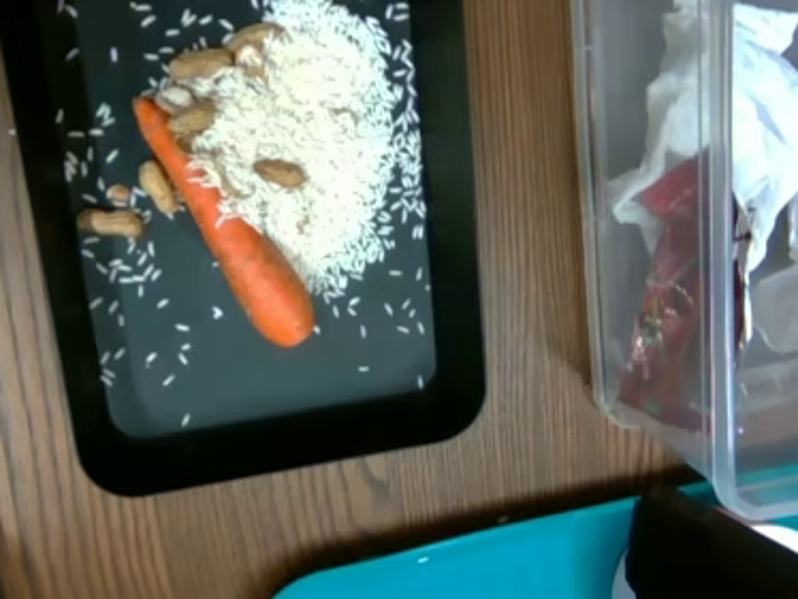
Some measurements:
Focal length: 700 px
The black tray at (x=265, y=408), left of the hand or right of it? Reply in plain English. The black tray at (x=265, y=408)? left.
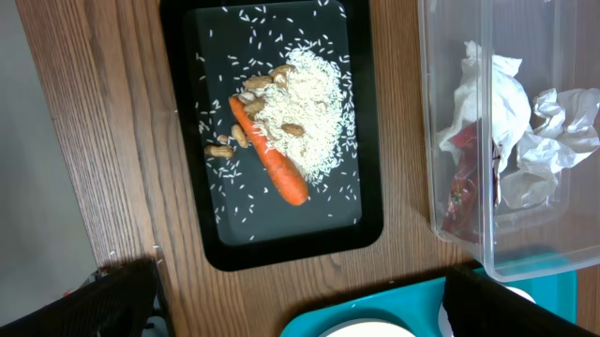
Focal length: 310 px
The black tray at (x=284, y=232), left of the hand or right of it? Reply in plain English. The black tray at (x=284, y=232)? left.
